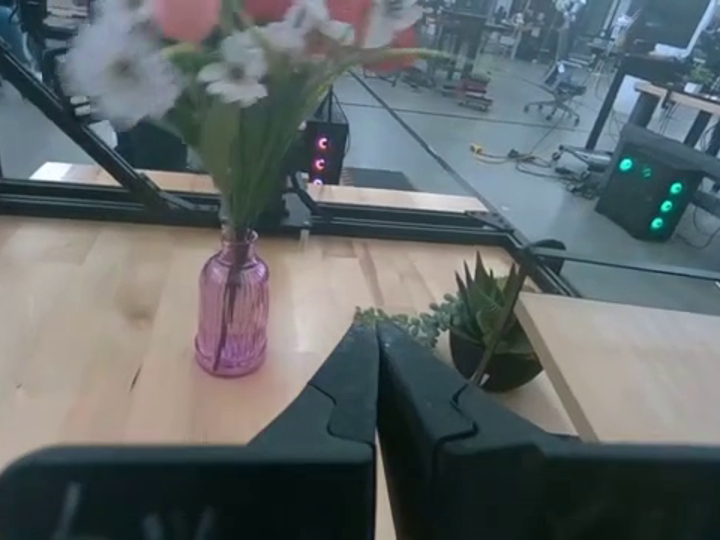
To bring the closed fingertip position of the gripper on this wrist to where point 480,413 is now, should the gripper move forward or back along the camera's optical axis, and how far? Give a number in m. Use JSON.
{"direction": "back", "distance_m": 0.043}

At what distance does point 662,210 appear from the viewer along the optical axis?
3070 mm

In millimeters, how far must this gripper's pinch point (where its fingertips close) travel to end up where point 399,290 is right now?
487

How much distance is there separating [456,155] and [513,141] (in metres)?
0.762

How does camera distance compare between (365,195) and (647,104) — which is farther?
(647,104)

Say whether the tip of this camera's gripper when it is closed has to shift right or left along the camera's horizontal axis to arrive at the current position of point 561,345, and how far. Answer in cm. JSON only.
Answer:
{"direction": "right", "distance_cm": 11.7}

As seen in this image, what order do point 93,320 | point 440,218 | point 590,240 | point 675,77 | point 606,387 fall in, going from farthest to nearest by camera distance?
point 675,77
point 590,240
point 440,218
point 93,320
point 606,387

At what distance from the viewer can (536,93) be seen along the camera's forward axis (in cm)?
449.1

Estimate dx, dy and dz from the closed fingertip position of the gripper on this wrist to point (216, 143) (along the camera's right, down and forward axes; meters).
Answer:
(-0.103, -0.106, 0.223)

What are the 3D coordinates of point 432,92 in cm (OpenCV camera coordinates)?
(74.7, -184.6, 509.1)

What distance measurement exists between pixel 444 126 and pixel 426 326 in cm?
445.5

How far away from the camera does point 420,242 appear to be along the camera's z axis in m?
0.718

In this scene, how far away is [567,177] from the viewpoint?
386.8 centimetres

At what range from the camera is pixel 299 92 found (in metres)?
0.326

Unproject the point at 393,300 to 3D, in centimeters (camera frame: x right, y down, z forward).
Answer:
(3.8, 3.6, 57.4)

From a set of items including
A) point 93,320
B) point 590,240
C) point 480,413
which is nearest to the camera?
point 480,413

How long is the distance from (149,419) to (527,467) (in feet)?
1.265

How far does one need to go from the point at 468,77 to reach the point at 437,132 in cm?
79.1

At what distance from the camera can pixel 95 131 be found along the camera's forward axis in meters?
0.559

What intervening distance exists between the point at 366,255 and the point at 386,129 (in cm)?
381.4

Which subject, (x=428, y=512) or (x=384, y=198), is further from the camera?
(x=384, y=198)

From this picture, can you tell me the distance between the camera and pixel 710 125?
314.0 cm

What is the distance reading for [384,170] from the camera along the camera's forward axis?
11.261ft

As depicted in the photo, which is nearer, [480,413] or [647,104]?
[480,413]

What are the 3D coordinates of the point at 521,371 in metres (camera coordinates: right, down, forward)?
(0.142, 0.090, 0.442)

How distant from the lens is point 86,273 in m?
0.510

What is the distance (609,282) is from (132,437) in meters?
2.623
